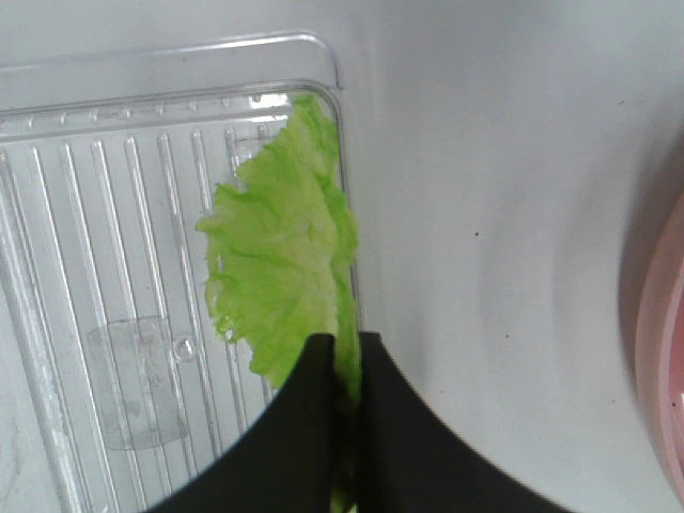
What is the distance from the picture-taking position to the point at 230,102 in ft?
0.565

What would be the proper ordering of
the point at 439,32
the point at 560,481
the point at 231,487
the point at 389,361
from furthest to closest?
the point at 560,481
the point at 439,32
the point at 389,361
the point at 231,487

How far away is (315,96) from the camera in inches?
6.74

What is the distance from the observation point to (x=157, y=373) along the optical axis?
19.4 centimetres

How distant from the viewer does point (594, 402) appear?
0.640 feet

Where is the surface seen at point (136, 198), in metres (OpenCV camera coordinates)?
(-0.069, -0.012, 0.180)

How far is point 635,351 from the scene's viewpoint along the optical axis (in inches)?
7.50

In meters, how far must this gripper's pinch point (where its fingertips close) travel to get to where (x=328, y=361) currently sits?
0.021

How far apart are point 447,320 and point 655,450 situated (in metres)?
0.095

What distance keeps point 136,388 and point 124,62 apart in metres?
0.115

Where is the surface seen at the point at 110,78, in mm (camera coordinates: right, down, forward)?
(-74, -50, 172)

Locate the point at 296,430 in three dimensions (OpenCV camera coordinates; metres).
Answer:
(-0.006, 0.029, 0.079)

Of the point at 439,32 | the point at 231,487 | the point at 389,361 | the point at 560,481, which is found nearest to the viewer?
the point at 231,487

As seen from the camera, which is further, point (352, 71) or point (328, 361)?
point (352, 71)

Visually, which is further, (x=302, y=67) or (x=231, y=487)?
(x=302, y=67)

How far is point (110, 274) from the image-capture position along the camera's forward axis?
18.6 centimetres

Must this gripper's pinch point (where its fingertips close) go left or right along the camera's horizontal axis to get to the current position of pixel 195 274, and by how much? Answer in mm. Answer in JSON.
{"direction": "left", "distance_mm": 51}

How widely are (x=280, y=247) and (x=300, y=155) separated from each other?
1.21 inches

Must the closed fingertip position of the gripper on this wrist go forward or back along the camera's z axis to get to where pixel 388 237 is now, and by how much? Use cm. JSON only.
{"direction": "forward", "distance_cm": 6.2}

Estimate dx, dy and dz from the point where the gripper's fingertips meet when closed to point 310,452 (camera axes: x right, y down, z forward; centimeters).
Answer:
(-0.4, -0.2, -4.8)

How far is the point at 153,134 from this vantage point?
6.91 inches

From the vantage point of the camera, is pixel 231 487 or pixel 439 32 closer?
pixel 231 487

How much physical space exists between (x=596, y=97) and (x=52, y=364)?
0.209m

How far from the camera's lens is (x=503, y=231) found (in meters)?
0.182

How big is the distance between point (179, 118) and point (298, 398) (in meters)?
0.117

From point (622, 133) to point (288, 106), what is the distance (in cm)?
11.0

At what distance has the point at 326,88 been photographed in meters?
0.171
